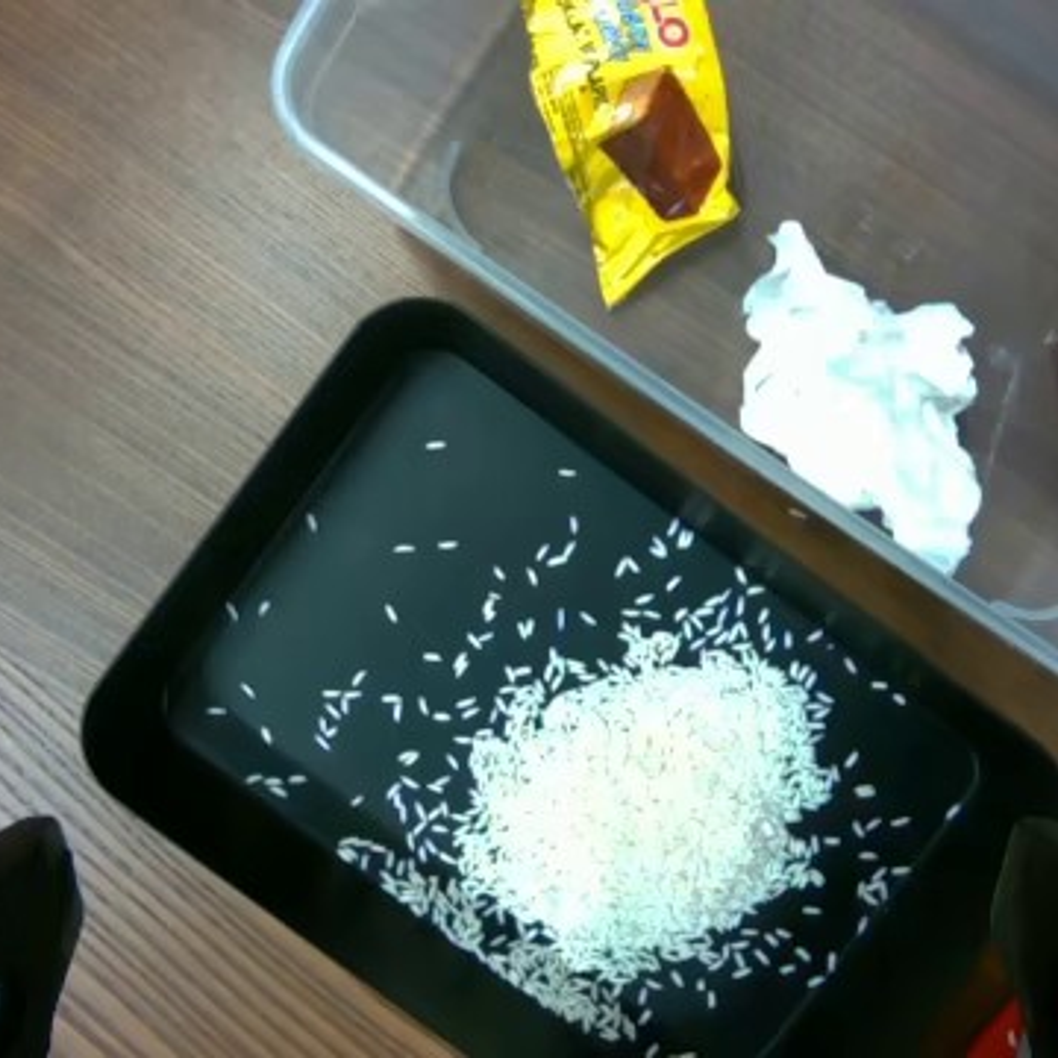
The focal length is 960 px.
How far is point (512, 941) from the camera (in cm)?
33.7
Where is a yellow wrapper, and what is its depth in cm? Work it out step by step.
Pixel: (606, 42)
Edges: (559, 155), (728, 117)
Size in the image = √((728 - 559)² + (155 - 117)²) = 173 px
True size ≈ 5.3 cm
Depth = focal length × true size / size in the image = 960 × 5.3 / 173 = 29.4 cm
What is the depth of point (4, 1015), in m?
0.084
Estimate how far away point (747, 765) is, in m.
0.332
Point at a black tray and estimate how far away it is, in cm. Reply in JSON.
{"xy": [260, 636], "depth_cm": 33.5}
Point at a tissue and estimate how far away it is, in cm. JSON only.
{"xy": [859, 371], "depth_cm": 29.6}
